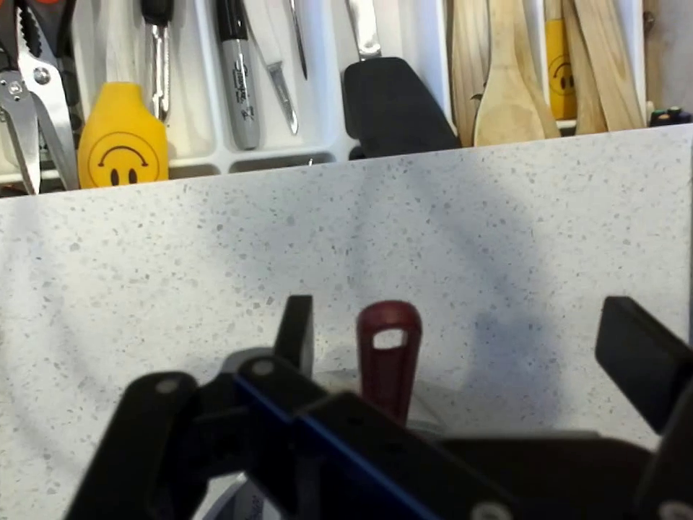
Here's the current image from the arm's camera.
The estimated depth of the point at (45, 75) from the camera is 15 inches.
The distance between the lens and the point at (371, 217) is 13 inches.
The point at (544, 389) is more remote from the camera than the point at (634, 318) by 9 inches.
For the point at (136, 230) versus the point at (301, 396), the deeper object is the point at (136, 230).
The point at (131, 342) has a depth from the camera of 12 inches.
